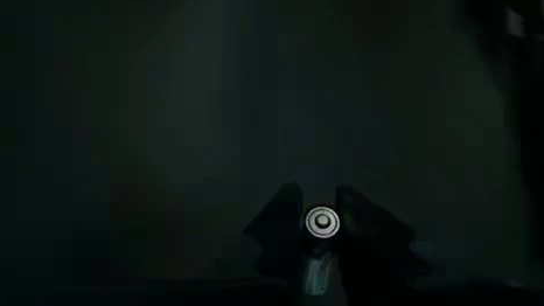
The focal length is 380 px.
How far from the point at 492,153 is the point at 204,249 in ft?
0.793

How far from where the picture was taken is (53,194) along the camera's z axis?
0.684 feet

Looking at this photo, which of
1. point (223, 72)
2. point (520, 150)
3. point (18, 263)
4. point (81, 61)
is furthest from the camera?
point (520, 150)

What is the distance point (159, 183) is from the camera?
22.6cm

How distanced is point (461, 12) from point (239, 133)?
0.766 ft

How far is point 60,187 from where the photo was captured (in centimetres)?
21.0

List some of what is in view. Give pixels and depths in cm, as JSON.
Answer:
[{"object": "pale silvery battery", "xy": [321, 222], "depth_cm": 9.3}]

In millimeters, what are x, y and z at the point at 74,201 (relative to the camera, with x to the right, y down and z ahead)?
(-109, 27, 211)

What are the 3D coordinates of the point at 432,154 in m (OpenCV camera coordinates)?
(0.124, 0.001, 0.289)

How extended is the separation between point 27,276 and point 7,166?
5.8cm

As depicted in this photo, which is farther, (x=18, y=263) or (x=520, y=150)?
(x=520, y=150)

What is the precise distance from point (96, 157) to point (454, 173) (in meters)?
0.254

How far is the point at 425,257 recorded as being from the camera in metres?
0.065

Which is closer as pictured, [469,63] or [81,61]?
[81,61]

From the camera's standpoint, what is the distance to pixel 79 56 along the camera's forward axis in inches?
8.78

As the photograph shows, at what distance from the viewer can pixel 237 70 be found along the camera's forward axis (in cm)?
25.2

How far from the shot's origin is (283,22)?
0.880ft

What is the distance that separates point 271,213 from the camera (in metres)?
0.085
